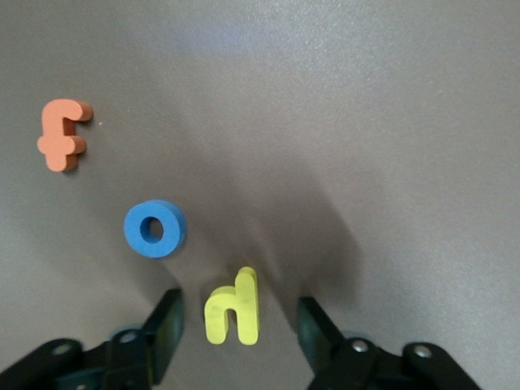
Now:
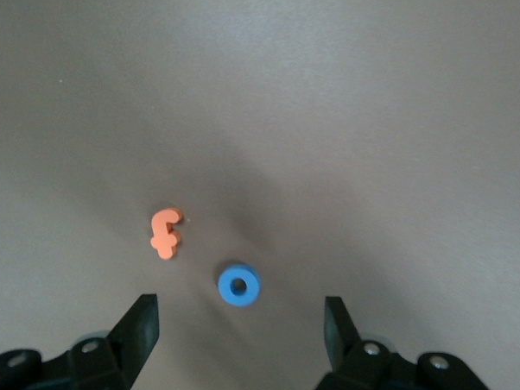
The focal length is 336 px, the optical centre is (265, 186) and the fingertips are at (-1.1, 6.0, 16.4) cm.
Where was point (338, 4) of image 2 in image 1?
out of view
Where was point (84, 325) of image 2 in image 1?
out of view
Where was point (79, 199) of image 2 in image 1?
out of view
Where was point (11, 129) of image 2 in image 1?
out of view
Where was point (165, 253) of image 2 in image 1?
[56, 163]
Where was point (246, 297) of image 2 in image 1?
[161, 245]
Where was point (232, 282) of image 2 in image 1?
[144, 221]
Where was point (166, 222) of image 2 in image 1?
[63, 116]
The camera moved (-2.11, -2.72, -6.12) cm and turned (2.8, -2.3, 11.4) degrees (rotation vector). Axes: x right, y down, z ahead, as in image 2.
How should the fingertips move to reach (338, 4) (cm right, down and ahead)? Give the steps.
Same point in image 1: out of view, so can't triangulate
Estimated depth ~ 18.2 cm
Right of the camera = (x - centre x) * depth / focal length = (338 - 265) * 18.2 / 336 = 4.0 cm
Down from the camera = (y - centre y) * depth / focal length = (4 - 186) * 18.2 / 336 = -9.9 cm
Offset = (right, down, depth) - fingertips = (4.0, -9.9, 18.2) - (-1.1, 6.0, 16.4) = (5.1, -15.9, 1.8) cm
Would the fingertips close on that exact spot? no
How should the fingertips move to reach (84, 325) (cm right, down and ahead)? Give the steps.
Same point in image 1: out of view, so can't triangulate
Estimated depth ~ 22.6 cm
Right of the camera ~ -12.4 cm
Down from the camera ~ 9.5 cm
Offset = (right, down, depth) - fingertips = (-12.4, 9.5, 22.6) - (-1.1, 6.0, 16.4) = (-11.3, 3.5, 6.2) cm
Would the fingertips close on that exact spot? no
